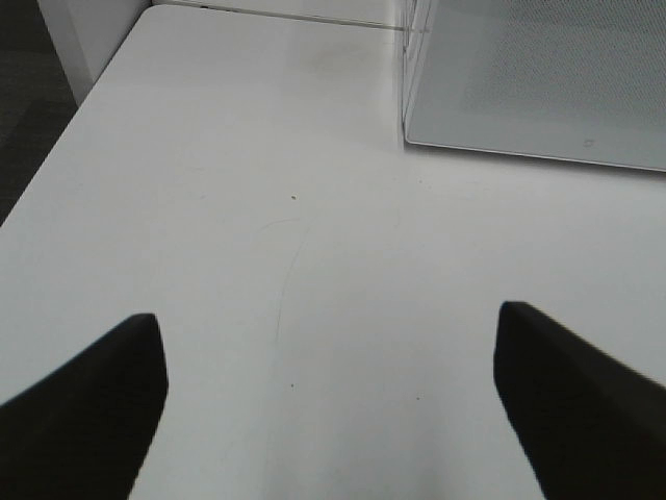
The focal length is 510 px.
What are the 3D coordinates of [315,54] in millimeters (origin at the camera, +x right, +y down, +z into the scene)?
(-19, -217, 648)

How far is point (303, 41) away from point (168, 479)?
527 mm

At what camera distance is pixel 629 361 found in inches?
15.73

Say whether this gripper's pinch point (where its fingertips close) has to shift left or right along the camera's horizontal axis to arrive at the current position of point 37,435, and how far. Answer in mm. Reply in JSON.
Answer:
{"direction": "left", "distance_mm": 41}

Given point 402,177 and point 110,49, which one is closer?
point 402,177

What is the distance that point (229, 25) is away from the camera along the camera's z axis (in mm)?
678

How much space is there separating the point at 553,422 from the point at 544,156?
18.70 inches

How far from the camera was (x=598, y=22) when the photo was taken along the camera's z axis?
40.6 cm

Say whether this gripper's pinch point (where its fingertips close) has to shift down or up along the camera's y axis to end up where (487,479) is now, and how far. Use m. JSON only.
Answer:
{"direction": "down", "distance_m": 0.133}

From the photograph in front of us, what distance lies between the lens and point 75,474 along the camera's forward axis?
8.1cm

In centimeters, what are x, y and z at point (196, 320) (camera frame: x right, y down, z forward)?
(-10.5, 7.2, 40.0)

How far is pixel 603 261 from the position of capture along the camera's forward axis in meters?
0.46

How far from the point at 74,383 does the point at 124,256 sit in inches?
14.59

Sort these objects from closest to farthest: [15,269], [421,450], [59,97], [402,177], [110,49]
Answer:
1. [421,450]
2. [15,269]
3. [402,177]
4. [110,49]
5. [59,97]

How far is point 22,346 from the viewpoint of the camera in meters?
0.38

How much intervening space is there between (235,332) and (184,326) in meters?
0.04

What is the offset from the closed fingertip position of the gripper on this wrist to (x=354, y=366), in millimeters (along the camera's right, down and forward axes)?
(17, 72, 263)

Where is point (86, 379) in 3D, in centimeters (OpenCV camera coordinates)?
(-4.2, 2.6, 8.9)

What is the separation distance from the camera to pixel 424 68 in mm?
466

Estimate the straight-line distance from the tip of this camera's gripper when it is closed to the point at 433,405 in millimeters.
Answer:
275

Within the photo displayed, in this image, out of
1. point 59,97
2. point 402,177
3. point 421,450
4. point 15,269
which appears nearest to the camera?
point 421,450

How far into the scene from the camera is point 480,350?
0.40m

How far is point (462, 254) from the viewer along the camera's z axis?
458 mm

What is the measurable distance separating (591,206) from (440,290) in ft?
0.63

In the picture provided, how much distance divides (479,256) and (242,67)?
36.2 centimetres

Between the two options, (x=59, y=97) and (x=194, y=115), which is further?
(x=59, y=97)

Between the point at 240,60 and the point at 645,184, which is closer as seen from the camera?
the point at 645,184
